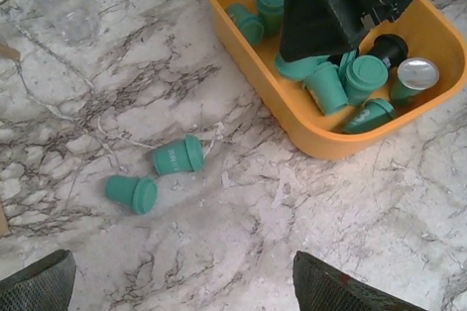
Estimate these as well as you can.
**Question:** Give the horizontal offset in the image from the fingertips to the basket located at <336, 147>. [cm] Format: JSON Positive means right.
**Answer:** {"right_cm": 13.3}

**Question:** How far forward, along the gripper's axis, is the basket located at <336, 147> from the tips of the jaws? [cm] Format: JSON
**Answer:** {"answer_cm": 16.9}

